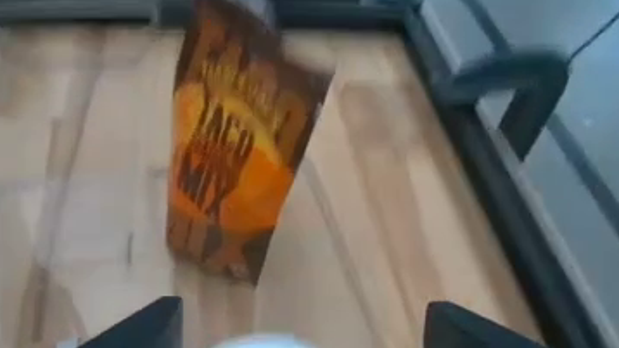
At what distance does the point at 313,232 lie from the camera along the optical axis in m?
0.306

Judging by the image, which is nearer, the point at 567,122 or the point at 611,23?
the point at 567,122

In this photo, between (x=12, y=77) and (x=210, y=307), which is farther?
(x=12, y=77)

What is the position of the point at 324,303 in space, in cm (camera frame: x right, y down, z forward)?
(0.7, 6.4, 27.4)

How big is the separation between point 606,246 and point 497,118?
4.563ft

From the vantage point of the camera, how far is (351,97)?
1.303 feet

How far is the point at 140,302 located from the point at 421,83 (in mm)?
261

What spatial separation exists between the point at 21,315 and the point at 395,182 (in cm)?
21.8

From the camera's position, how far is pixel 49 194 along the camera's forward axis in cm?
29.4

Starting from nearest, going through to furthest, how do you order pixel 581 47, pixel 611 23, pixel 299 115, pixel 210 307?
pixel 299 115
pixel 210 307
pixel 581 47
pixel 611 23

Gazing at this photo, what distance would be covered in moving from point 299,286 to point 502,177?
5.55 inches

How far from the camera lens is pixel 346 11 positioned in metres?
0.452

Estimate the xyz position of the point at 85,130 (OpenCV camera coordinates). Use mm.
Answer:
(-136, -26, 333)

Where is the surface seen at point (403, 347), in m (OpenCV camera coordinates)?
(0.044, 0.082, 0.265)

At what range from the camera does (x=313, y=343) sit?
0.257 meters

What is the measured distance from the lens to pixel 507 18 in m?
2.410

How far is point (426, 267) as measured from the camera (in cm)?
30.2

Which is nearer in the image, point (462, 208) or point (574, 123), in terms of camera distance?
point (462, 208)

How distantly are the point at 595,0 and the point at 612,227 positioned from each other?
1.427m

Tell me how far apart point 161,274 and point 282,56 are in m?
0.128

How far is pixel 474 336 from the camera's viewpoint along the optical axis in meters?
0.086

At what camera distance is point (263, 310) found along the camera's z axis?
266 millimetres

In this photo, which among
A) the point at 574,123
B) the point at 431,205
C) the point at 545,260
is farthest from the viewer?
the point at 574,123
